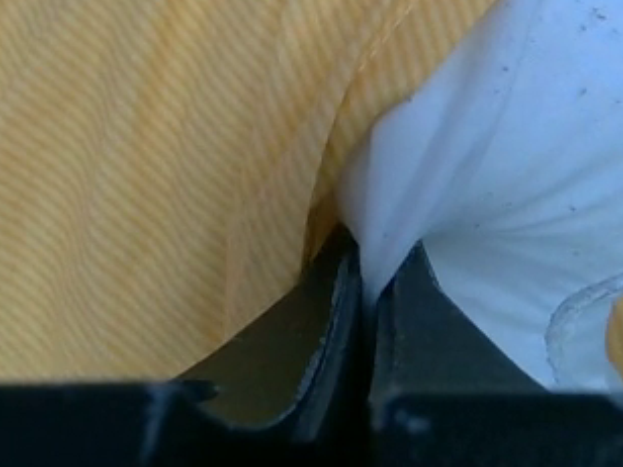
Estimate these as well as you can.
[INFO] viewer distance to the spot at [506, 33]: 5 inches
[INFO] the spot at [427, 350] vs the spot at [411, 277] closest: the spot at [427, 350]
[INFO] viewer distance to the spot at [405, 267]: 5 inches
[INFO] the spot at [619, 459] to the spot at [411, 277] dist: 3 inches
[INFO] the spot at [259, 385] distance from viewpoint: 3 inches
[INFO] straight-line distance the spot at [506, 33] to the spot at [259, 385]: 3 inches
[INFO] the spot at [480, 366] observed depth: 3 inches
